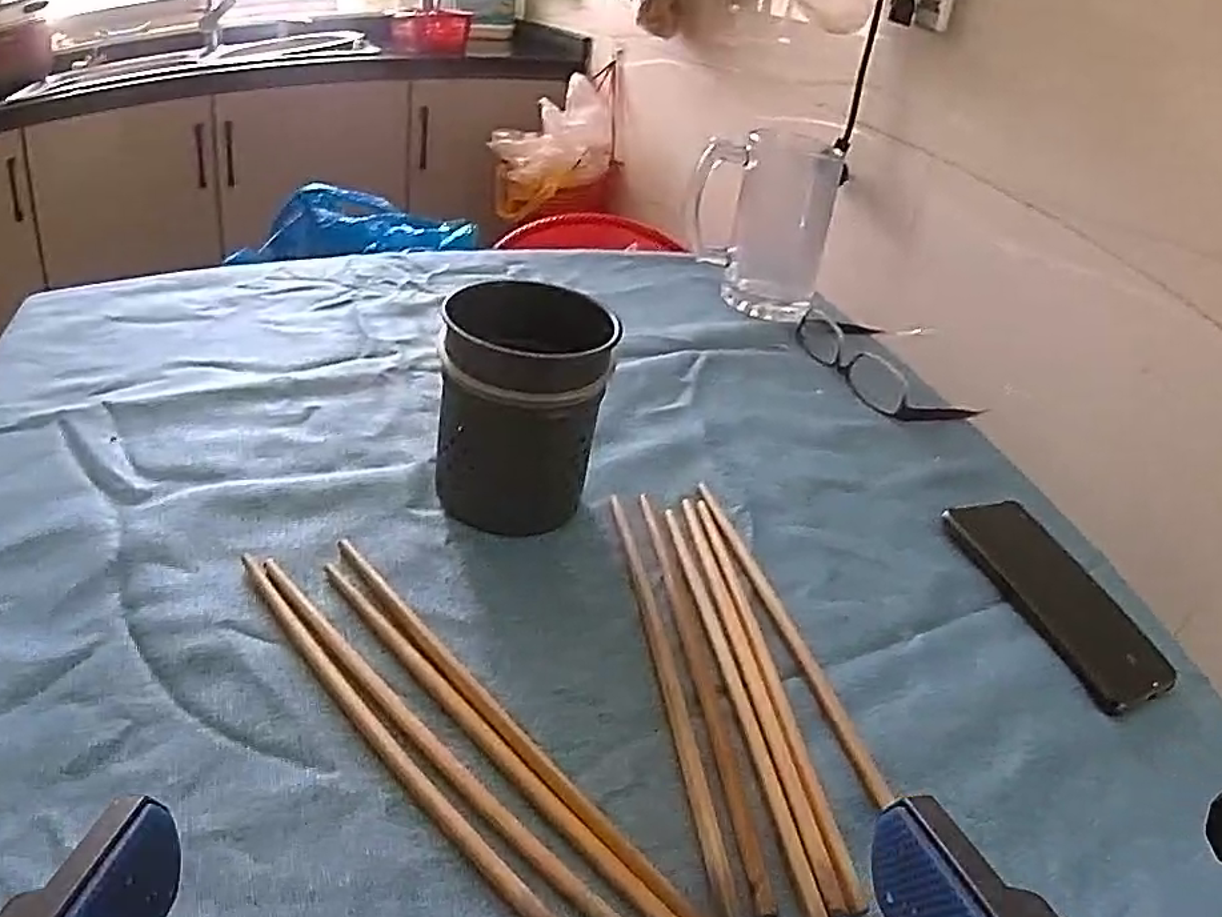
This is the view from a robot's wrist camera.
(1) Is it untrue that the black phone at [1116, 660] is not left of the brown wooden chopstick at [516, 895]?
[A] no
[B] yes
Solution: A
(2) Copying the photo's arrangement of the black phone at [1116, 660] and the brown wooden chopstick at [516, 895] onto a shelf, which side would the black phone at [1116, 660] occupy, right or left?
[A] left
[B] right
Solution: B
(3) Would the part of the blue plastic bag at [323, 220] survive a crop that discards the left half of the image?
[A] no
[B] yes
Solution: A
